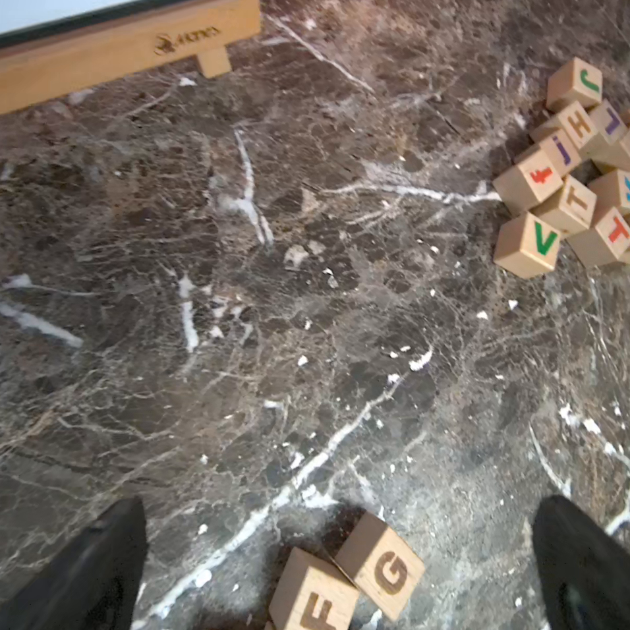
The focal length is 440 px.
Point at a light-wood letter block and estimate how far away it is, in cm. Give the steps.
Pixel: (315, 597)
Edges: (276, 588), (350, 621)
Size in the image = √((350 − 276)² + (621 − 588)²) = 81 px
Real size ≈ 3.8 cm
Depth = focal length × real size / size in the image = 440 × 3.8 / 81 = 20.6 cm
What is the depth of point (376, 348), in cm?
27.9
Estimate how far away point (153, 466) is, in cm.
22.5
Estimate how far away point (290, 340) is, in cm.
26.2
